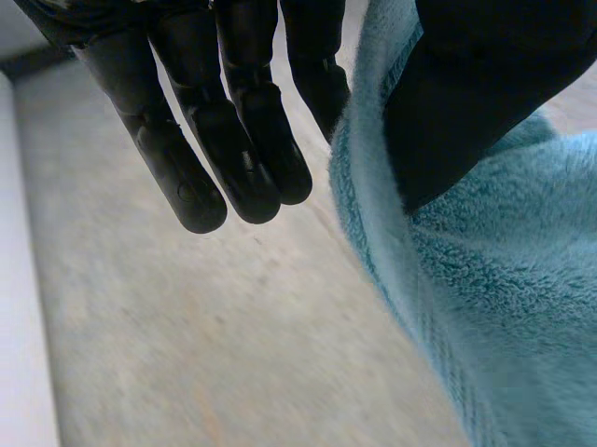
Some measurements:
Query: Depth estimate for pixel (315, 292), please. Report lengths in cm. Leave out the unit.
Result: 65.1
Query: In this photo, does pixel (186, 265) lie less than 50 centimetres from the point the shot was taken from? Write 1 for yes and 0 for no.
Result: 0
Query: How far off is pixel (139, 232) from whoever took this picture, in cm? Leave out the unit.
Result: 76.0
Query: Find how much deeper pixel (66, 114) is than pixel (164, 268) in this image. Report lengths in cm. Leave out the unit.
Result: 27.5
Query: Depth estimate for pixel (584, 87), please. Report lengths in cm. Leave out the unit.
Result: 77.2
